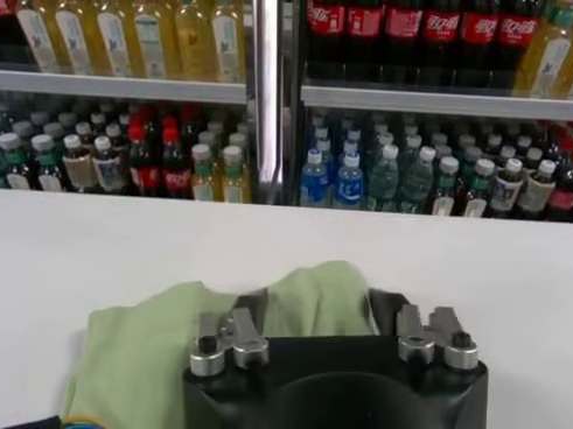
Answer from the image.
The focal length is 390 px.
Along the depth axis, the spot at 117,246 lies beyond the spot at 39,315 by 4.5 centimetres.
Checking the spot at 99,185 against the spot at 216,75, the farther from the camera turns out to be the spot at 99,185.
How much farther the spot at 170,194 is than the spot at 169,35 from the camera: 16.6 centimetres.
